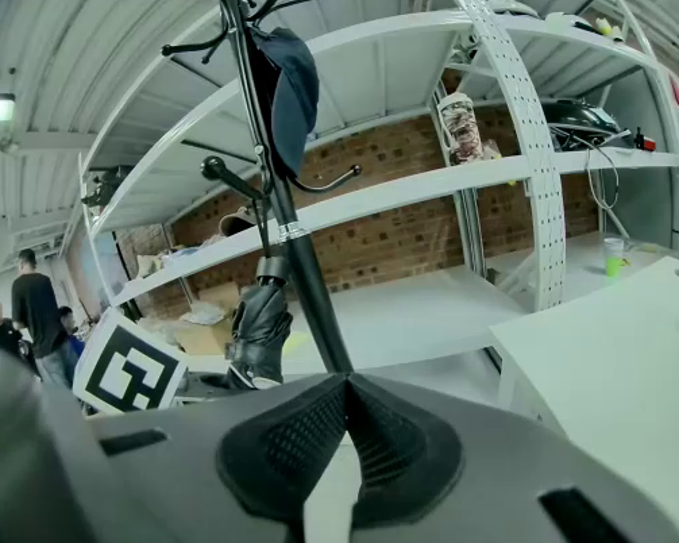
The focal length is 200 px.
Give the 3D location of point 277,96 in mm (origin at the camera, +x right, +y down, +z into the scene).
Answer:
(-79, -213, 202)

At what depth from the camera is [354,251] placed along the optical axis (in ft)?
3.74

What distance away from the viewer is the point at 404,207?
1.02 m

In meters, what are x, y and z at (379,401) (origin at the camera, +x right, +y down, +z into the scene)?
(0.016, 0.054, 0.075)

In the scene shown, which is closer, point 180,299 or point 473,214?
point 473,214

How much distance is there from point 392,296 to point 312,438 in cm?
87.6

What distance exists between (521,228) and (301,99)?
4.192 feet

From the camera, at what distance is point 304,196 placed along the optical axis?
1122mm

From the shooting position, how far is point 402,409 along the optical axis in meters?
0.07

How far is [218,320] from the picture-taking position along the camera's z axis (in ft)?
2.53

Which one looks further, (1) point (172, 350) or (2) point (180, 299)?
(2) point (180, 299)

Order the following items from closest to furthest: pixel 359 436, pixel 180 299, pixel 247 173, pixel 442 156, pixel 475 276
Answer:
pixel 359 436
pixel 475 276
pixel 442 156
pixel 247 173
pixel 180 299

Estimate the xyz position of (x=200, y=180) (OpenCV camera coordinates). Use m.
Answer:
(-0.756, -0.493, 0.950)

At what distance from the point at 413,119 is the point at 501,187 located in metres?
0.59

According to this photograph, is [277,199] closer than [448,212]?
Yes

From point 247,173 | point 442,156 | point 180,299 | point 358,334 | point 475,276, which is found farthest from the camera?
point 180,299

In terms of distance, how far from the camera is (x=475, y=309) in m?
0.58

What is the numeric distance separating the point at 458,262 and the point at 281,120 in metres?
1.08

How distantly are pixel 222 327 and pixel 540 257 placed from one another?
43.67 inches

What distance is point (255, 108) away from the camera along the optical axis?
0.24 meters

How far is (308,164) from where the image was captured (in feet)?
3.49

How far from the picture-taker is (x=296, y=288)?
31.4cm

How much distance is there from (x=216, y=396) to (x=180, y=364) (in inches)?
1.75
